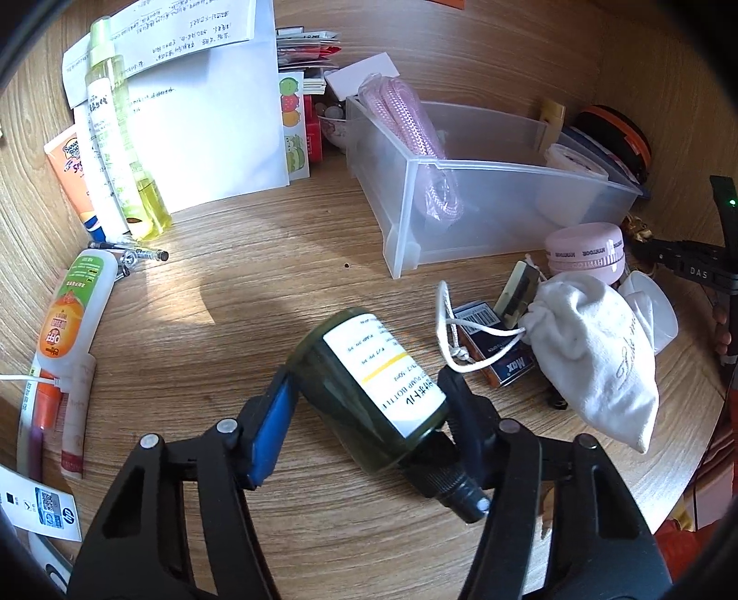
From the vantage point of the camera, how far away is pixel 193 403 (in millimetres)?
118

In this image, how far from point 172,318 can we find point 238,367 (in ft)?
0.210

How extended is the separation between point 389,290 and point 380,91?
13.9cm

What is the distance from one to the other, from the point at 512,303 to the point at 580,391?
0.204 feet

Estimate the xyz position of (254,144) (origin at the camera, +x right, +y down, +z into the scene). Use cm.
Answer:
(-10.2, -13.7, 21.1)

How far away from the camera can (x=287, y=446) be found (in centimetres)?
11.0

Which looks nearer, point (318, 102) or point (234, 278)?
point (234, 278)

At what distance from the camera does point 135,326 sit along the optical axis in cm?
14.4

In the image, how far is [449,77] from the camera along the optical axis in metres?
0.296

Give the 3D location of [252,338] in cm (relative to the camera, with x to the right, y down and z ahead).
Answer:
(-6.4, 2.2, 14.5)

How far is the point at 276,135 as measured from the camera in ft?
0.695

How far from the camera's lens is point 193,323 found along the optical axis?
14.8 centimetres

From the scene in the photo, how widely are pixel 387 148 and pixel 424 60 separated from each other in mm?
277

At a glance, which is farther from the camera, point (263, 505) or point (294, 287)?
point (294, 287)

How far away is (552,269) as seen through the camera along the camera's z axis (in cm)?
16.6

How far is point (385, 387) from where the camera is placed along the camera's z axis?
0.089 metres

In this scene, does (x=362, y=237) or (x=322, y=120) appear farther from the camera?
(x=322, y=120)

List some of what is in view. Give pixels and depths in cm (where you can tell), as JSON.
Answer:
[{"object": "clear plastic bin", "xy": [485, 203]}, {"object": "wooden counter", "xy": [258, 286], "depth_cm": 16.9}, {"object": "dark green pump bottle", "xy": [369, 393], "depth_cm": 8.8}]
